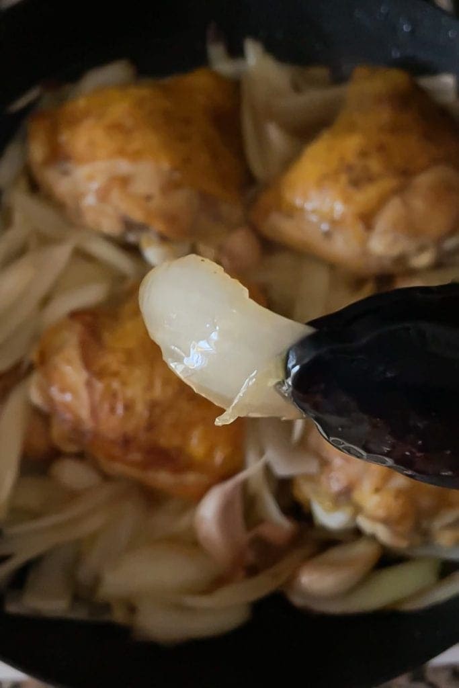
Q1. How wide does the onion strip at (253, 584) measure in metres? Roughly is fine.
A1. 0.01

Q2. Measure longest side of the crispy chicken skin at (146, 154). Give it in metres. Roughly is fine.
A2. 0.10

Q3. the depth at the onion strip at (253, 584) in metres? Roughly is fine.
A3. 0.48

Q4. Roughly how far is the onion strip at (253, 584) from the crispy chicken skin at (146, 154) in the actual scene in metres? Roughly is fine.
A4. 0.21

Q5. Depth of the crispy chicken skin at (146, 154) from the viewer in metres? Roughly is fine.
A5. 0.51

